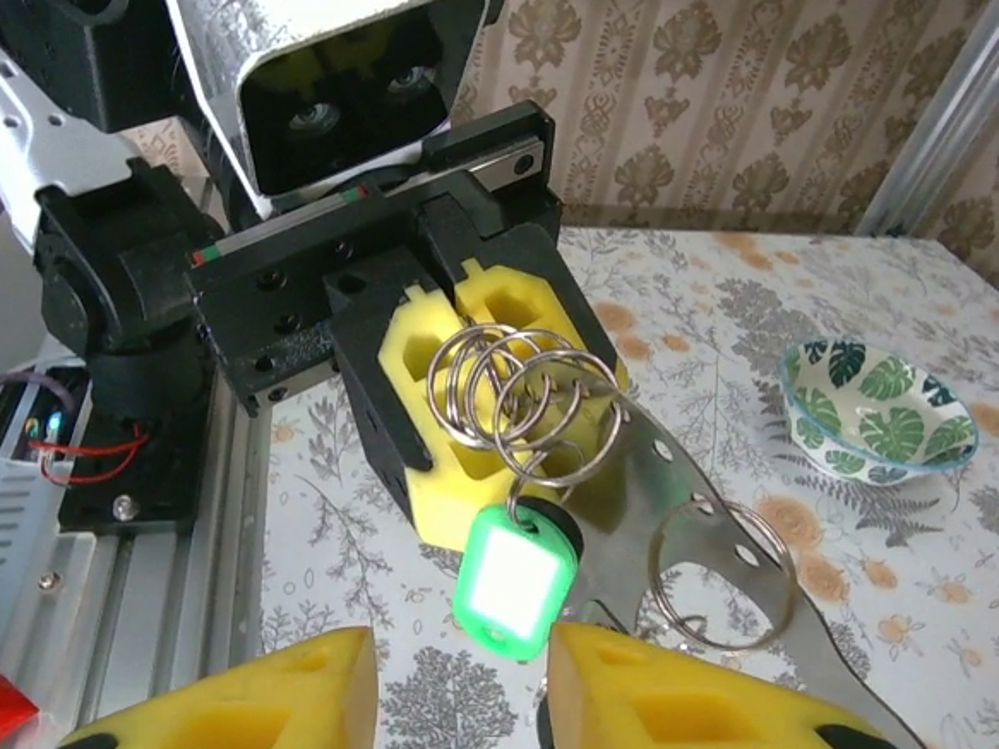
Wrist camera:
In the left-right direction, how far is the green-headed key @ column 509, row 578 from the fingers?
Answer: Right by 0.009 metres
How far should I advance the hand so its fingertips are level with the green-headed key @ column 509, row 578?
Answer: 0.027 metres
